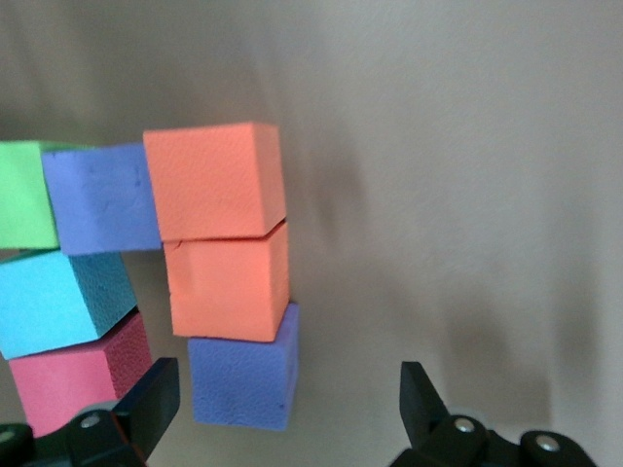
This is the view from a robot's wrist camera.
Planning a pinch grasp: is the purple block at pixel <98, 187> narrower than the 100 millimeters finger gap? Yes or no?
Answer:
yes
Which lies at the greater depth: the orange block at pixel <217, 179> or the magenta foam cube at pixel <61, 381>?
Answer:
magenta foam cube
